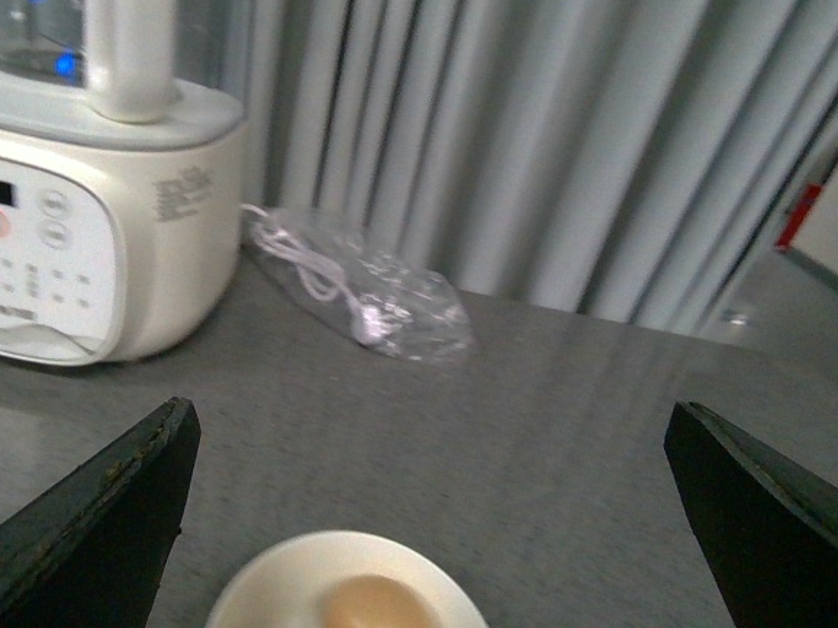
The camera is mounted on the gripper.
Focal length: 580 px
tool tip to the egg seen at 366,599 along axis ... 7.2 cm.
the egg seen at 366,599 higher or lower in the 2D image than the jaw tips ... Lower.
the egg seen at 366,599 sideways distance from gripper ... Left 1.2 cm.
